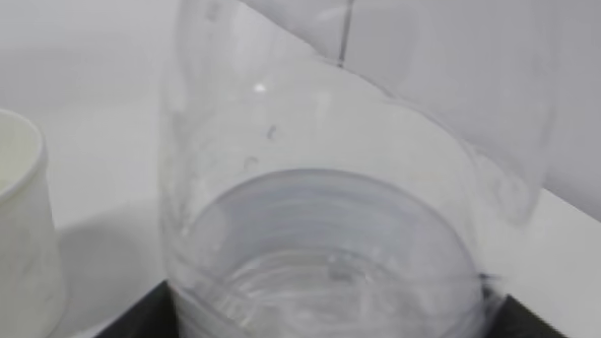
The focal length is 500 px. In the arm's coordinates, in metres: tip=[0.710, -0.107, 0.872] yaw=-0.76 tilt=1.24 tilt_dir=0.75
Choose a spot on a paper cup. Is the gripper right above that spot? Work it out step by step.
Paper cup: at (32, 291)
Going straight down, the gripper lands: below the image
Gap right in the image ≈ -0.101 m
Gap up in the image ≈ 0.053 m
Image right, in the arm's axes = (cos(yaw), sin(yaw)) = (cos(-0.76), sin(-0.76)) = (0.725, -0.689)
Image up, in the arm's axes = (-sin(yaw), cos(yaw)) = (0.689, 0.725)
Move = gap right × image right + gap up × image up = -0.101 × (0.725, -0.689) + 0.053 × (0.689, 0.725) = (-0.037, 0.108) m
New position = tip + move = (0.710, -0.107) + (-0.037, 0.108) = (0.673, 0.001) m
Distance to move = √((-0.037)² + 0.108²) = 0.114 m
Lined up (within 0.02 m)? 0.114 ≥ 0.02, so no
